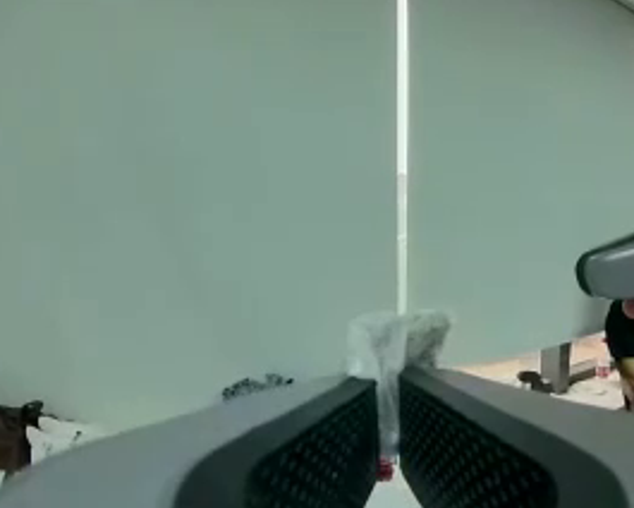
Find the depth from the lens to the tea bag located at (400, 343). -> 109 mm
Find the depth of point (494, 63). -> 1212 mm
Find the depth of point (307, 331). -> 1120 mm
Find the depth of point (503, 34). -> 1218 mm
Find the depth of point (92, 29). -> 936 mm
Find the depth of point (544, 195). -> 1298 mm
